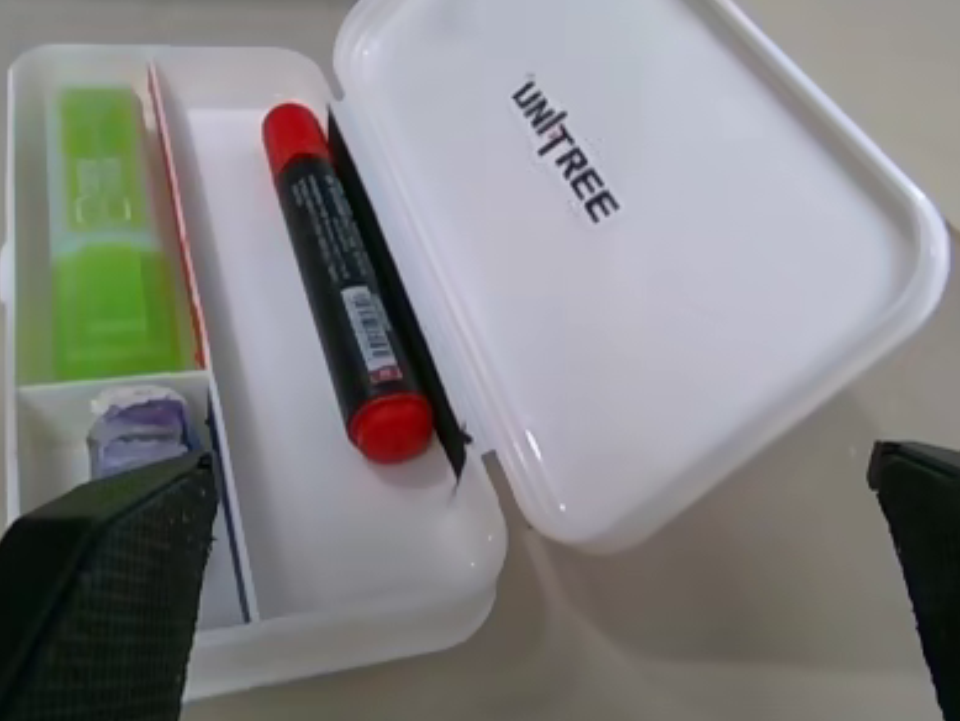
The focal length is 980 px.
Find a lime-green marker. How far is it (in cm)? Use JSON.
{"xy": [104, 230], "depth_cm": 21.3}
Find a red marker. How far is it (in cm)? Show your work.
Position in the image: (344, 282)
Opposite edges: (307, 293), (373, 274)
Apparent span = √((373 − 307)² + (293 − 274)²) = 69 px
Real span ≈ 1.5 cm
Depth = focal length × real span / apparent span = 980 × 1.5 / 69 = 21.3 cm
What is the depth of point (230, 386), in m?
0.21
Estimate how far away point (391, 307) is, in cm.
20.6
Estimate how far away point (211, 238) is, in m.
0.24
